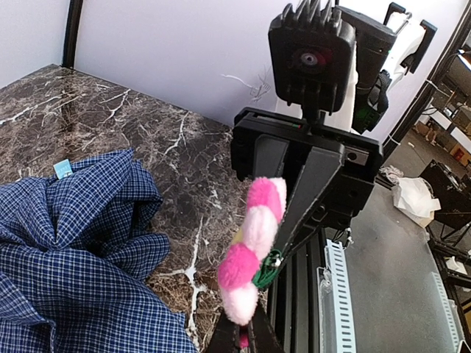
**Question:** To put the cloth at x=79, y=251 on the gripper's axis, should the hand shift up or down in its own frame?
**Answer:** Down.

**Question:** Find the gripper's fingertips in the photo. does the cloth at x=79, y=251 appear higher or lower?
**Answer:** Higher.

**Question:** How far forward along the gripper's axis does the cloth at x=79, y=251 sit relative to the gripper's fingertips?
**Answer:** ~77 mm.

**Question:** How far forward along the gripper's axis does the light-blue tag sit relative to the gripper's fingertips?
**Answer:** ~159 mm.

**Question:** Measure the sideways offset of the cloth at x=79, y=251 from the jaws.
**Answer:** Left: 133 mm.

